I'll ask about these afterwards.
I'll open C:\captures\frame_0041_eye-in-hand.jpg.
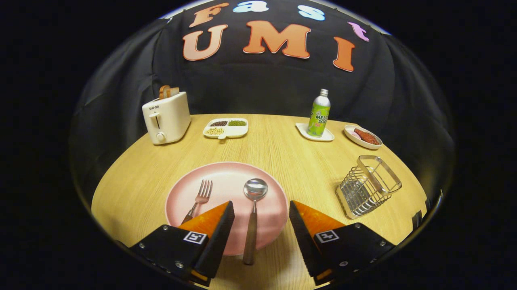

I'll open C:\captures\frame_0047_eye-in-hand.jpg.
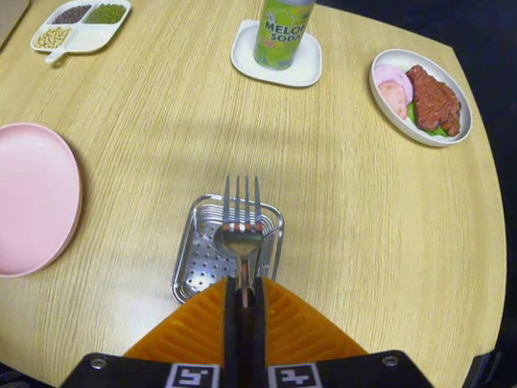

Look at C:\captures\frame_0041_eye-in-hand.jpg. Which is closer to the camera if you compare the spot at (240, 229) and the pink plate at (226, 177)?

Should be the spot at (240, 229).

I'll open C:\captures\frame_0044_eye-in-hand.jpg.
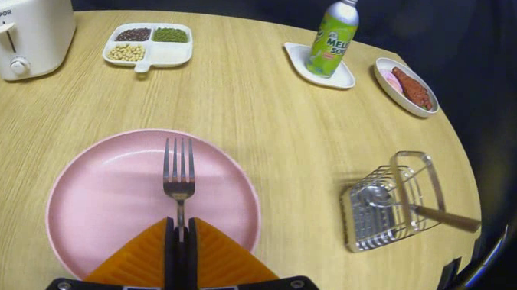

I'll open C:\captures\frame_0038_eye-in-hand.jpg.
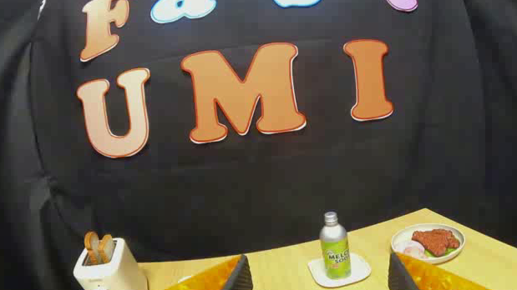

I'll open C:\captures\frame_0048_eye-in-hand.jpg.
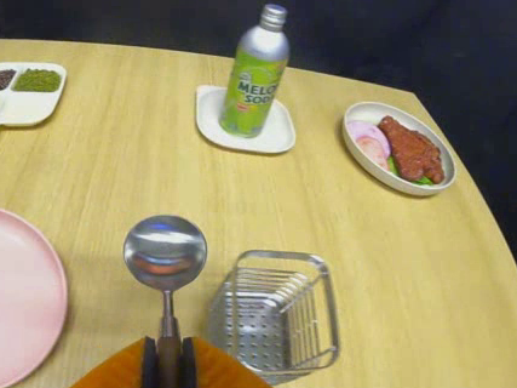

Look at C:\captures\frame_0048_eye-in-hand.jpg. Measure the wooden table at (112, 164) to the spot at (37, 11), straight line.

Just about 18.3 inches.

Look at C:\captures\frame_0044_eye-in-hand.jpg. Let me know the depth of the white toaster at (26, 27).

That's 7.6 inches.

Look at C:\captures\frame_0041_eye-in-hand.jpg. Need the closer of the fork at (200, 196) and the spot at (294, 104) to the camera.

The fork at (200, 196) sits closer.

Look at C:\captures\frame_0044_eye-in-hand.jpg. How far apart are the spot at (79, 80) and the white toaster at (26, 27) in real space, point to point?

Somewhere around 5.2 inches.

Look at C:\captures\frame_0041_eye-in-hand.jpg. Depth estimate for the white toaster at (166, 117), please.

The depth is 12.0 inches.

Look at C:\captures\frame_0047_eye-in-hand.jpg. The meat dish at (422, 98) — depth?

I'd estimate 16.1 inches.

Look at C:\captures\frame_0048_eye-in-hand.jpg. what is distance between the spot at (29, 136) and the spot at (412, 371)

The distance is about 20.8 inches.

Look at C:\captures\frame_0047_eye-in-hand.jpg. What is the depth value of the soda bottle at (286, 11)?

The camera is 11.8 inches from the soda bottle at (286, 11).

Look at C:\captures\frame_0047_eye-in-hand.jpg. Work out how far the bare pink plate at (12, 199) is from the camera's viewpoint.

Maybe 11.3 inches.

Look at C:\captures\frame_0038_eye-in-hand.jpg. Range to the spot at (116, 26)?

The spot at (116, 26) sits about 30.7 inches away.

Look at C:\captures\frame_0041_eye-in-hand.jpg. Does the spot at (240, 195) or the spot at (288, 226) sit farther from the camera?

The spot at (240, 195) sits farther back.

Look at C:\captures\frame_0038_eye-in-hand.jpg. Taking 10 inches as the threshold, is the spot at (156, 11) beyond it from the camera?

Yes.

